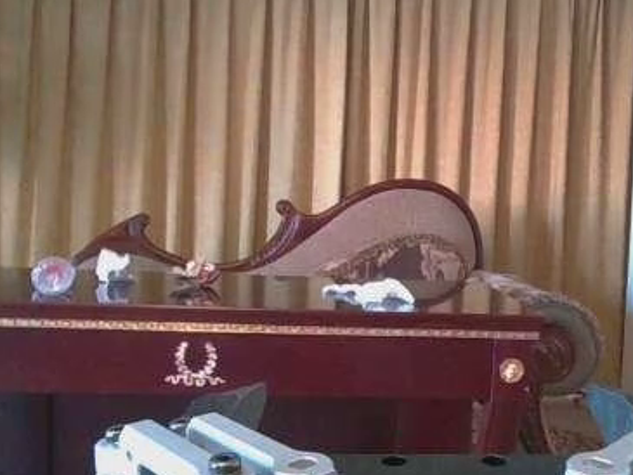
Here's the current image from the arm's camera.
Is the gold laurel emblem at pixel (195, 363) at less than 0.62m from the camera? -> No
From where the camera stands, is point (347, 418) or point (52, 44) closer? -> Point (347, 418)
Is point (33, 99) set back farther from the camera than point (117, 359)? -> Yes
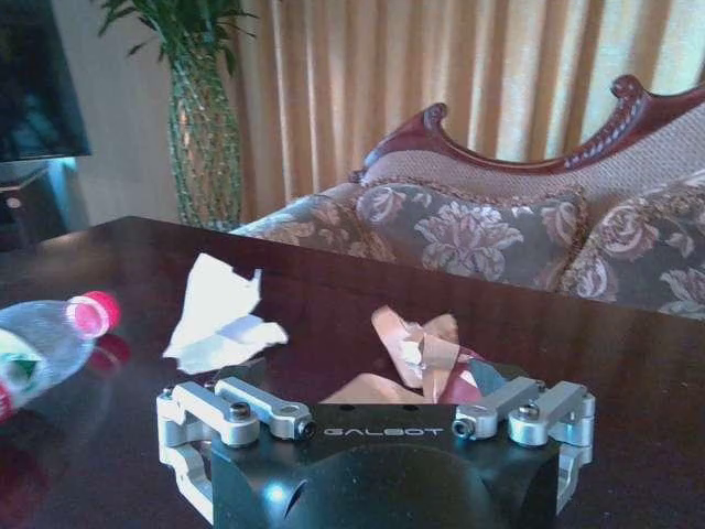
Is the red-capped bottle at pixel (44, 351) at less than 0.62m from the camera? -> Yes
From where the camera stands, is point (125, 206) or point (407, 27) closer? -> Point (407, 27)
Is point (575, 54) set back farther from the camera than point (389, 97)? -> No
